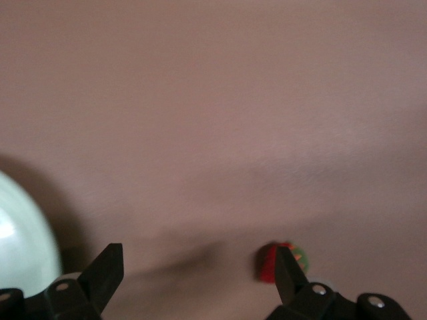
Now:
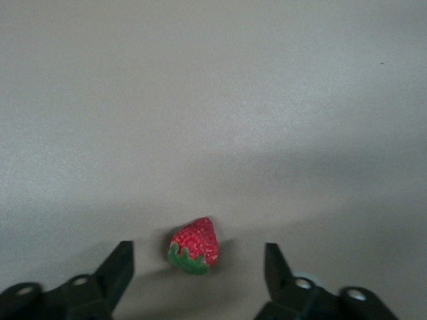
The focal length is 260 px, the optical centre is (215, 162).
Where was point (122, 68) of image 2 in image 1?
[300, 211]
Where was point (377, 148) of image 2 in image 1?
out of view
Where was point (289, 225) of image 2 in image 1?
out of view
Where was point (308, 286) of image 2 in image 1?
on the gripper
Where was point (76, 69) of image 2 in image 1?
[267, 214]
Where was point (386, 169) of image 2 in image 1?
out of view
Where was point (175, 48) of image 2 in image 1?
[338, 191]
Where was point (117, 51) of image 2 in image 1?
[296, 197]
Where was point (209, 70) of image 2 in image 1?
[364, 207]
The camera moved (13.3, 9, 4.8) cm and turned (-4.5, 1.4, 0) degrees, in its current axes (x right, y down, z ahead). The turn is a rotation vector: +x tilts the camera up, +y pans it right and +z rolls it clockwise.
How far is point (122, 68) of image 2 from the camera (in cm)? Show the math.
Match in image 1: (300, 211)
Lens distortion: small
Without the rotation = (300, 211) rotated by (4.5, -1.4, 0) degrees = (292, 190)
Shift in x = 292 - 122 = 170 px
Pixels from centre = 292 - 215 = 77 px
Depth = (focal length × move right - pixels from centre × move ahead) / shift = (260 × 13.3 - 77 × 4.8) / 170 = (3458 - 369.6) / 170 = 3088.4 / 170 = 18.2 cm
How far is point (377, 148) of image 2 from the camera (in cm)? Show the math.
Match in image 1: out of view, so can't triangulate
Depth ≈ 20.9 cm
